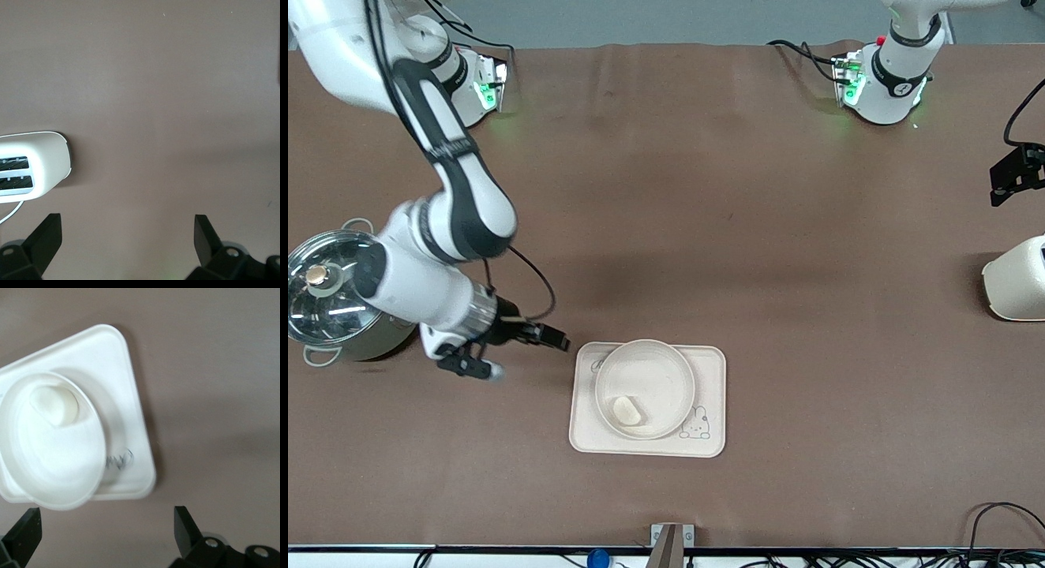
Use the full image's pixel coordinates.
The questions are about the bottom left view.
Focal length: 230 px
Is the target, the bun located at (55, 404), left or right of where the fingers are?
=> Should be left.
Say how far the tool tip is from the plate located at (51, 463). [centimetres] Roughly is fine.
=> Around 22 centimetres to the plate located at (51, 463).
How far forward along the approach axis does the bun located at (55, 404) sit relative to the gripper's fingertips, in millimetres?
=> About 152 millimetres, forward only.
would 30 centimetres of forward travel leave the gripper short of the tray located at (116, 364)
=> no
